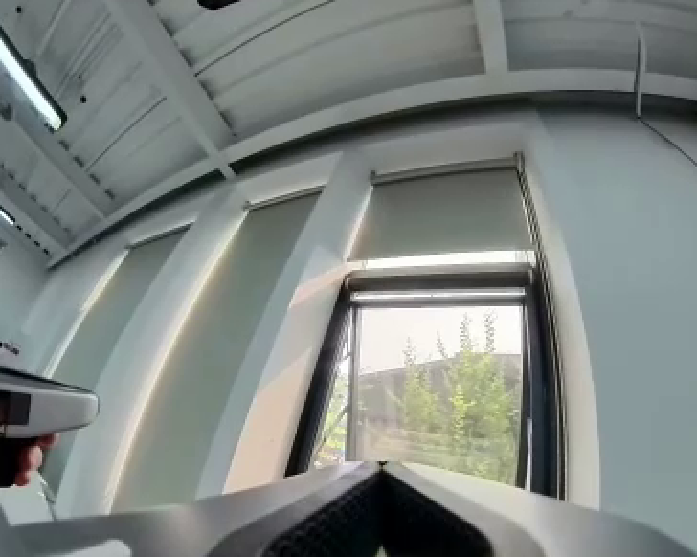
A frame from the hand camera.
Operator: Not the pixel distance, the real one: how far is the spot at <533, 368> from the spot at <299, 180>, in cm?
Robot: 154.0 cm
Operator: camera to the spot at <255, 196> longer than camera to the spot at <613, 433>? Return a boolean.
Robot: True
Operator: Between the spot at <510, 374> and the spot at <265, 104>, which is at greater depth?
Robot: The spot at <265, 104>
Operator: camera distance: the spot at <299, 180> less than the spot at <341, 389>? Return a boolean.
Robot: False
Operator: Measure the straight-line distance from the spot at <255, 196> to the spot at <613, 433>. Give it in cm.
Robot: 205.1 cm
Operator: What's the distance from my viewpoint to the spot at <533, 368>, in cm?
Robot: 70.2 cm
